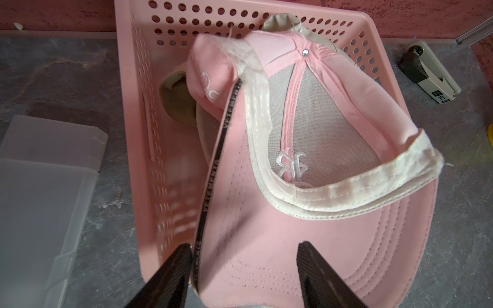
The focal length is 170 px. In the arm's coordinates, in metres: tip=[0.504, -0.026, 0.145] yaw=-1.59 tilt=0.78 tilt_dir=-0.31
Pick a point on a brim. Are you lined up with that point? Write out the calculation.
Brim: pixel (293, 240)
Spot straight below the gripper: (216, 225)
Gap right in the image ≈ 0.048 m
Gap up in the image ≈ -0.002 m
Image right, in the arm's axes = (cos(yaw), sin(yaw)) = (cos(-1.59), sin(-1.59)) = (-0.019, -1.000)
Image up, in the arm's axes = (-sin(yaw), cos(yaw)) = (1.000, -0.019)
Move = gap right · image right + gap up · image up = 0.048 · (-0.019, -1.000) + (-0.002) · (1.000, -0.019) = (-0.003, -0.048) m
New position = tip + move = (0.504, -0.026) + (-0.003, -0.048) = (0.501, -0.074) m
Distance to move = √((-0.003)² + (-0.048)²) = 0.048 m
Lined up (within 0.02 m)? 0.048 ≥ 0.02, so no
